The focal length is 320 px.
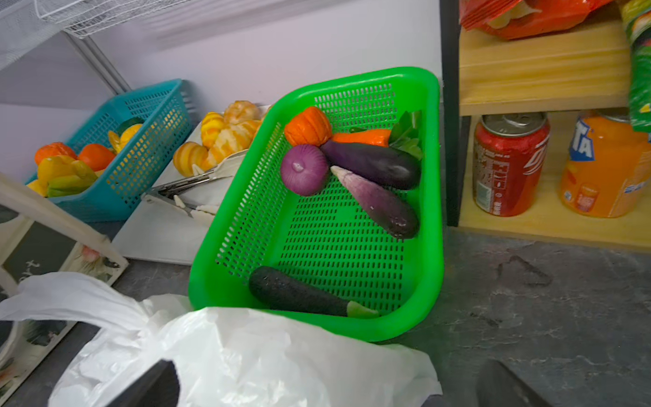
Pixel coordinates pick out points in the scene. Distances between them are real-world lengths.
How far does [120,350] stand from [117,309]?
2.9 cm

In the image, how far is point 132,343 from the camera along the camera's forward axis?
226 mm

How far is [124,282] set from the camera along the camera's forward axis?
0.525 m

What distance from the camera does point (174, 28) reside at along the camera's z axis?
0.655m

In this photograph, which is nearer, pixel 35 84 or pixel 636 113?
pixel 636 113

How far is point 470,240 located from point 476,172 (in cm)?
7.9

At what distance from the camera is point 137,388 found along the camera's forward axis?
0.079 metres

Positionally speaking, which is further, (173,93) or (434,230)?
(173,93)

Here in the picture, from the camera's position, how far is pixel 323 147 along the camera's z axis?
50.5cm

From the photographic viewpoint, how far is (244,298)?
38.4cm

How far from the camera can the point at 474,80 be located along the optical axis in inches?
10.51

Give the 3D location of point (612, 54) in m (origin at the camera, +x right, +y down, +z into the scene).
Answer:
(0.215, -0.104, 0.233)

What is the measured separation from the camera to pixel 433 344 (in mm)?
317

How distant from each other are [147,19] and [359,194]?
1.957 feet

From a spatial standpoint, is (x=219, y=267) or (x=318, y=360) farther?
(x=219, y=267)

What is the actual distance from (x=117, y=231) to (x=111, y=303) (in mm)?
453

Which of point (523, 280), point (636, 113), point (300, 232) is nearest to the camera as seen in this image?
point (636, 113)

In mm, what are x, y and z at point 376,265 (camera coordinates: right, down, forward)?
(63, 70, 384)

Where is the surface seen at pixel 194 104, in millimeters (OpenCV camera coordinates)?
(-329, -235, 795)

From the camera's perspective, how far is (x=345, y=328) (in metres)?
0.257

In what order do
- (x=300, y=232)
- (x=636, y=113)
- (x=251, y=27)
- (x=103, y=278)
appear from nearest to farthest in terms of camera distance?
(x=636, y=113) < (x=300, y=232) < (x=103, y=278) < (x=251, y=27)

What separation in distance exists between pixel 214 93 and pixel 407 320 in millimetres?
689

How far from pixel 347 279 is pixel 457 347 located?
0.442 ft
